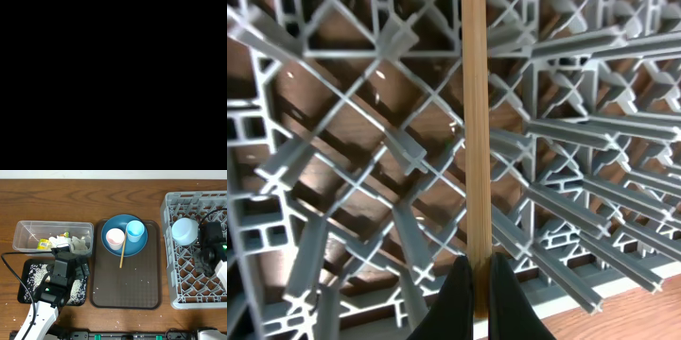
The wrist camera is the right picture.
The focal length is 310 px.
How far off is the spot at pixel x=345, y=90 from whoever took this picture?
19.6 centimeters from the camera.
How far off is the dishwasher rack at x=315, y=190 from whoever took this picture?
21.0 centimeters from the camera.
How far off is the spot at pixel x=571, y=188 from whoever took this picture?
25.1 centimeters from the camera.
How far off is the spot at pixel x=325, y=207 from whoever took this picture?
21.5 centimeters from the camera.
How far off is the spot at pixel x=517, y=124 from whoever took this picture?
23.8 centimeters from the camera.
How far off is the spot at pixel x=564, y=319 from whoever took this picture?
31.3 centimeters from the camera.
